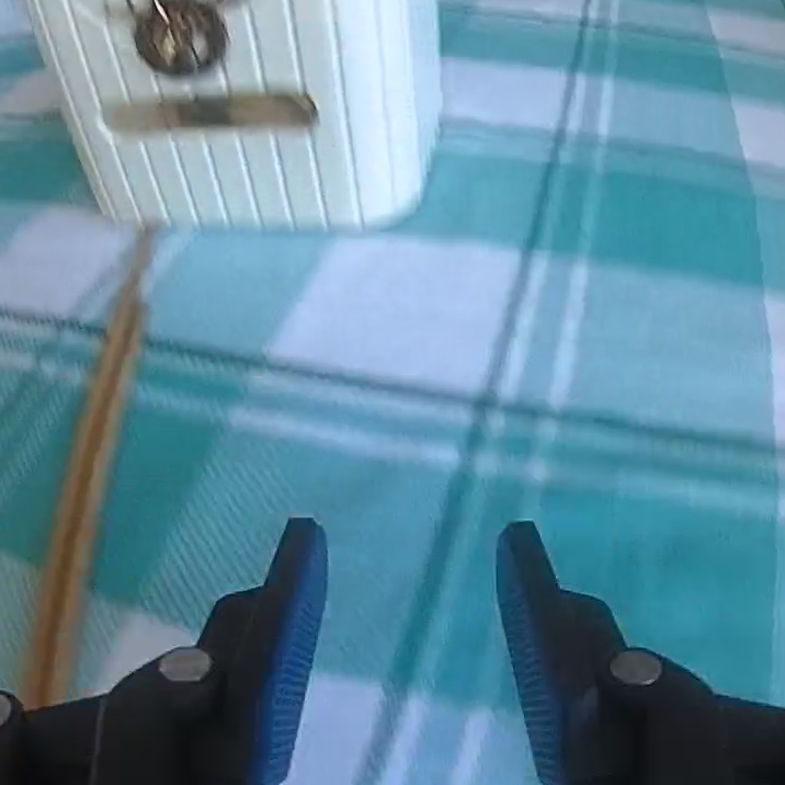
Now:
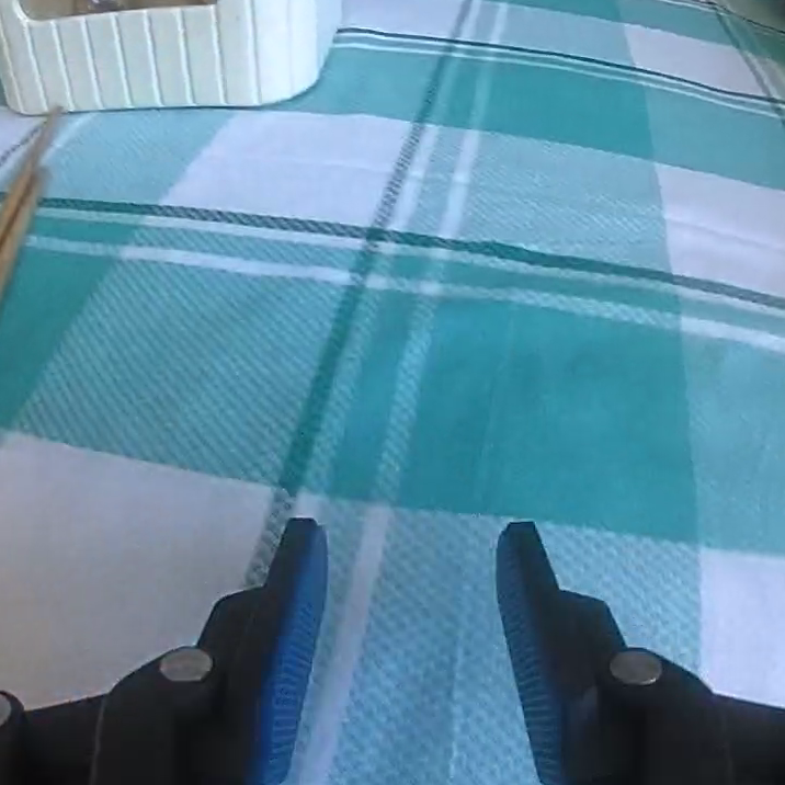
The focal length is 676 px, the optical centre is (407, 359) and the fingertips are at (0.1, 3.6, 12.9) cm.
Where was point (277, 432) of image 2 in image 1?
[387, 630]
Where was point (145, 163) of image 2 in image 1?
[248, 301]
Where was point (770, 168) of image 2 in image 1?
out of view
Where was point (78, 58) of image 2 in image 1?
[169, 176]
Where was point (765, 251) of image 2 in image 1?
out of view
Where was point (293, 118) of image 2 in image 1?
[398, 247]
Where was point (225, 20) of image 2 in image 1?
[321, 145]
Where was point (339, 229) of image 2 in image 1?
[448, 396]
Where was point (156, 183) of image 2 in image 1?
[260, 327]
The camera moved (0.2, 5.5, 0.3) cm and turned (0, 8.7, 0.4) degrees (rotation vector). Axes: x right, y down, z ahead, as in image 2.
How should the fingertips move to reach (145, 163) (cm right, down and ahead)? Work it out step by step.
In image 1: (248, 301)
Lens distortion: too large to triangulate
Estimated depth ≈ 24.5 cm
Right of the camera ≈ -10.4 cm
Down from the camera ≈ -7.7 cm
From the fingertips = (right, down, depth) − fingertips = (-10.4, -7.7, 24.5) − (0.1, 3.6, 12.9) = (-10.5, -11.3, 11.6) cm
Between the fingers? no
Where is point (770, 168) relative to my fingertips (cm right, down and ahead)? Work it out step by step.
In image 1: out of view, so can't triangulate
Estimated depth ≈ 26.6 cm
Right of the camera ≈ 16.5 cm
Down from the camera ≈ -8.7 cm
From the fingertips = (right, down, depth) − fingertips = (16.5, -8.7, 26.6) − (0.1, 3.6, 12.9) = (16.4, -12.3, 13.7) cm
Between the fingers? no
